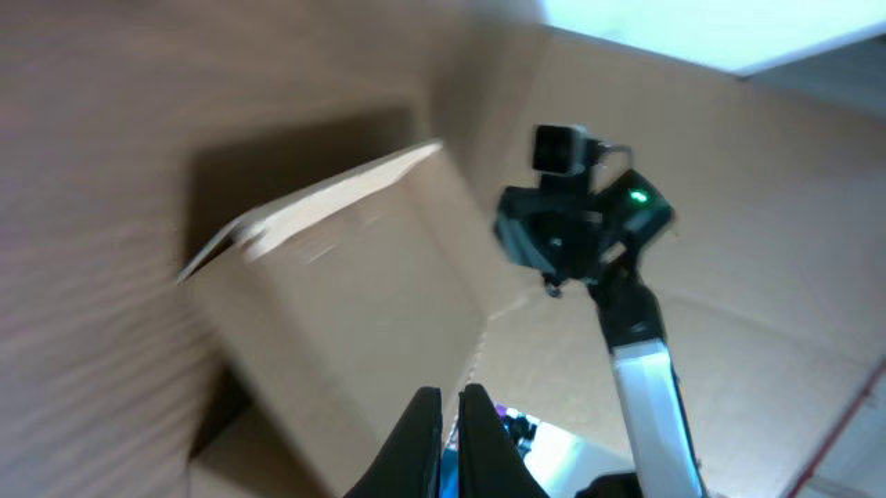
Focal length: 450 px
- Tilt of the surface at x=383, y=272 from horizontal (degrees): 42
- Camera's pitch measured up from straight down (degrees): 79
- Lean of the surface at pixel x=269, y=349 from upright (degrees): 47
